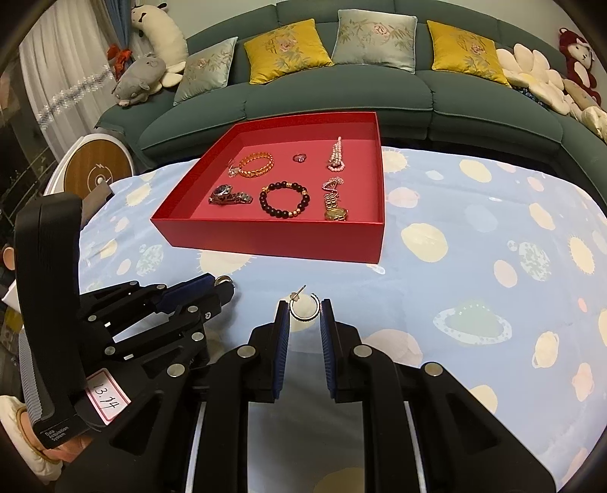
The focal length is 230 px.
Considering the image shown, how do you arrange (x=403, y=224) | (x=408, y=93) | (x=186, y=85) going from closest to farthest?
(x=403, y=224) → (x=408, y=93) → (x=186, y=85)

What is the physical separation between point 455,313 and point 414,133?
83.1 cm

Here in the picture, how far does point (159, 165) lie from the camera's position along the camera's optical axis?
1133 mm

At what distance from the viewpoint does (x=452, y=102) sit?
22.55 inches

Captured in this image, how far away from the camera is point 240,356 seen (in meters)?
0.075

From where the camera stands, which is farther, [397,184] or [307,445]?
[397,184]

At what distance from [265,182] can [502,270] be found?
299mm

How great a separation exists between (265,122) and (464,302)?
37.3 cm

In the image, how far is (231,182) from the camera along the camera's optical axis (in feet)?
1.052

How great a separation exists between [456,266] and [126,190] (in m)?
0.607

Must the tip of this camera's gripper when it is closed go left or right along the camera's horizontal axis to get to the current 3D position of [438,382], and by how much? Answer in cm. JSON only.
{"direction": "right", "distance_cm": 4.3}

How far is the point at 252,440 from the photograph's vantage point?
0.387ft

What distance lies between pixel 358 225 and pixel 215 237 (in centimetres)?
13.6

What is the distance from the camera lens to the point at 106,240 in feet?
1.019

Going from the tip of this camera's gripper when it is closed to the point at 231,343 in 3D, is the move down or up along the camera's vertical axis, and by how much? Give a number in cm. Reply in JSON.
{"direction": "down", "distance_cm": 4.2}

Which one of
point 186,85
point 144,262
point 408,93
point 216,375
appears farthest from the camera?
point 186,85

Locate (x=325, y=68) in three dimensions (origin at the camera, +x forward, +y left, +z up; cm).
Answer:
(83.4, -10.0, 80.5)

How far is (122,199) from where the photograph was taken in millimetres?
387

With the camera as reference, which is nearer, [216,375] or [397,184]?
[216,375]

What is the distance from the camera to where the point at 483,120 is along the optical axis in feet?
1.813

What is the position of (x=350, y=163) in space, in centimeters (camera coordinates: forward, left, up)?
(29.9, -6.4, 11.2)

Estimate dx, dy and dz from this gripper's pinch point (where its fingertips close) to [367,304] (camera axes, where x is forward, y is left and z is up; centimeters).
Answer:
(4.4, -4.9, -0.9)

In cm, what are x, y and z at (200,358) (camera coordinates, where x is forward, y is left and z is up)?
(9.6, 5.0, -5.5)

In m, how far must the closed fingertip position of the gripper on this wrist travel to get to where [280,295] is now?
0.066

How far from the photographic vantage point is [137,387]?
65 millimetres

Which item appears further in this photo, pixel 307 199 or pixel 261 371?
pixel 307 199

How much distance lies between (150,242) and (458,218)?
1.264 ft
